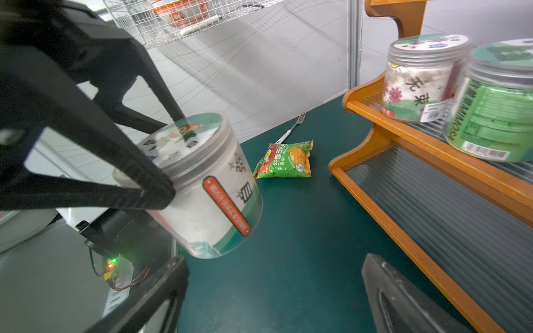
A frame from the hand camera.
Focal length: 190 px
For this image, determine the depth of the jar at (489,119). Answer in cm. 17.3 cm
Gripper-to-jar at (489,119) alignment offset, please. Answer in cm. right: 20.0 cm, up: 4.3 cm
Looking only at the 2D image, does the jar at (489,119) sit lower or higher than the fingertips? higher
